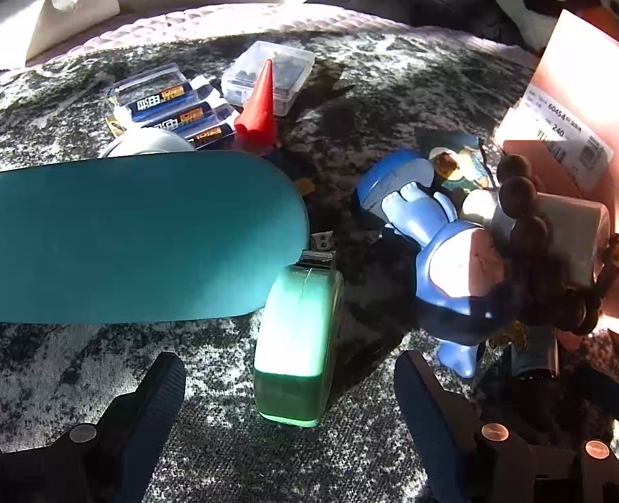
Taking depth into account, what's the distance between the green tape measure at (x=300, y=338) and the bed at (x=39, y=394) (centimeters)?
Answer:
11
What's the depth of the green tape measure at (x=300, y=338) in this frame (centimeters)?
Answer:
9
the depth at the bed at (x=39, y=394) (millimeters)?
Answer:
109
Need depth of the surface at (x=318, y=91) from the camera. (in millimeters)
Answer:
264
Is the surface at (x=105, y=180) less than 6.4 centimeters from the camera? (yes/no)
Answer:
no
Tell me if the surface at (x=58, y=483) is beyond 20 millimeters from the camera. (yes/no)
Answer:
yes
